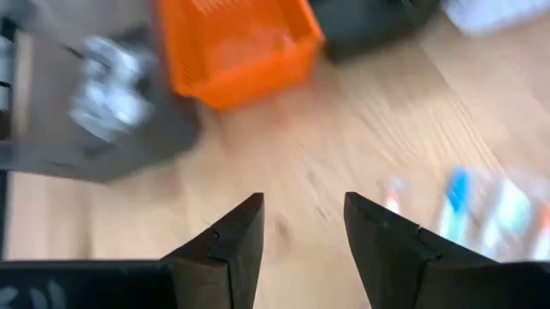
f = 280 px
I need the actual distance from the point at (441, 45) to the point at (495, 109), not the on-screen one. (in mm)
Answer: 67 millimeters
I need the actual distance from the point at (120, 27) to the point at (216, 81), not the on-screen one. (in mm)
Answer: 197 millimeters
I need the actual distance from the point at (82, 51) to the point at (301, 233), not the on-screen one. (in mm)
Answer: 310 millimeters
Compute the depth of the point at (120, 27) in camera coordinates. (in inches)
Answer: 12.1 inches
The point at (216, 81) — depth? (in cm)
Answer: 19.3 centimeters
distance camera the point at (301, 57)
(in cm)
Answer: 19.7 centimeters
